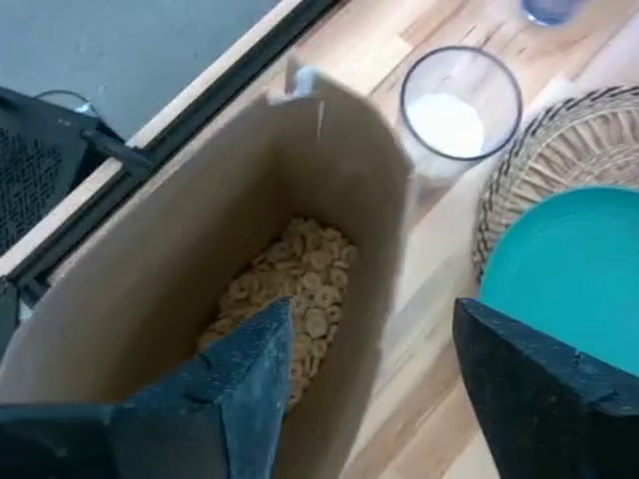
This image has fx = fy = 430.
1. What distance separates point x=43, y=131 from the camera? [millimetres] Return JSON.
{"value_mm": 717}
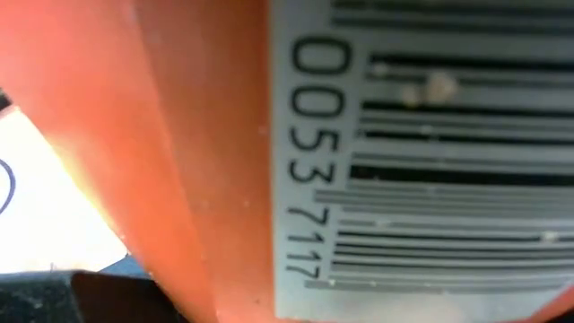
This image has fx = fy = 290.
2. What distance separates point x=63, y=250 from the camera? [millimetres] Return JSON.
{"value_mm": 293}
